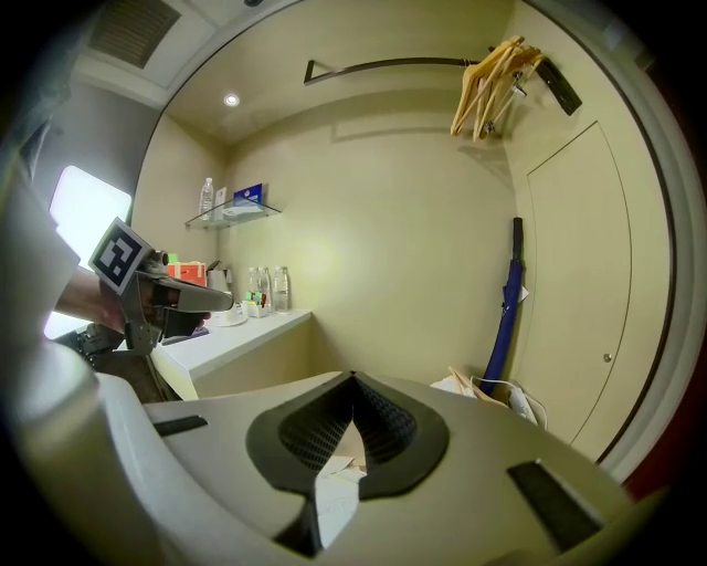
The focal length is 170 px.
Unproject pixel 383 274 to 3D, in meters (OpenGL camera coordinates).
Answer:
(0.116, 0.043, -0.673)

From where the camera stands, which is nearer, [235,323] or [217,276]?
[235,323]

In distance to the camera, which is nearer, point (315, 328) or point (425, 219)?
point (425, 219)

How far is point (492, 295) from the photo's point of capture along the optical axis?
563 mm

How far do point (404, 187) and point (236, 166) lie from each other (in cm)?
108.6

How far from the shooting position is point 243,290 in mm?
895

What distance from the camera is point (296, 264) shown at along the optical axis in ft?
2.549

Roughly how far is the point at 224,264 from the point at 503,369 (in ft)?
5.160

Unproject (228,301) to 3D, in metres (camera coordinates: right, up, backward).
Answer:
(-0.189, -0.024, -0.215)

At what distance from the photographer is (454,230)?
58.2cm

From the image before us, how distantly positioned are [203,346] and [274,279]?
481mm

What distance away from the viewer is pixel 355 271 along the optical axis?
2.311 ft

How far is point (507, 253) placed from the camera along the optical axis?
0.530 m

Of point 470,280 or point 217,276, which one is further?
point 217,276

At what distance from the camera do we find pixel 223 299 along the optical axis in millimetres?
206

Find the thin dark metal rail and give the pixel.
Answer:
(394, 62)

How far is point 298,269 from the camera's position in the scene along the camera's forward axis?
776 mm

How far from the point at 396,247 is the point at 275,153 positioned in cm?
86.2
